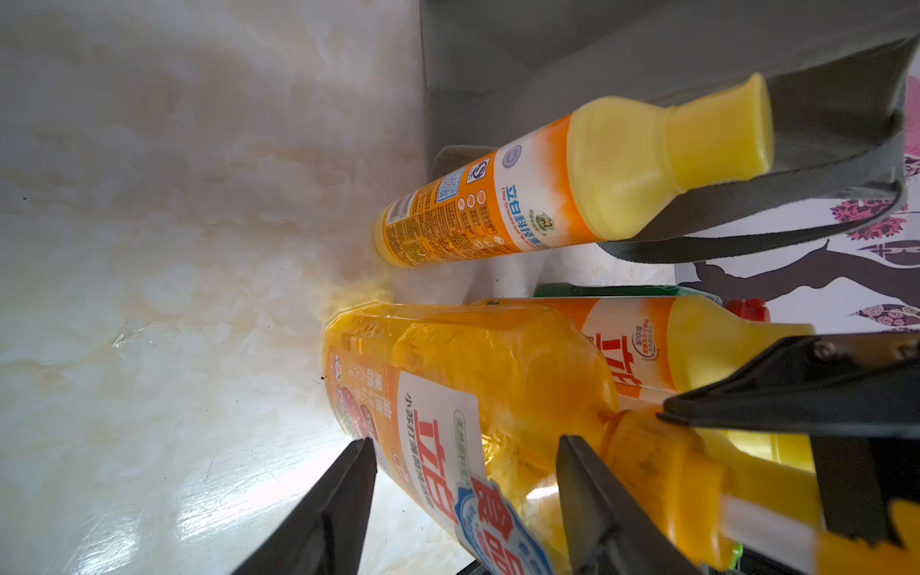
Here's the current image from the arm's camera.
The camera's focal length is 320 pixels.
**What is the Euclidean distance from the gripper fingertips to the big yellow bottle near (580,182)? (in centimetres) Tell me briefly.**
My estimate: 9.7 centimeters.

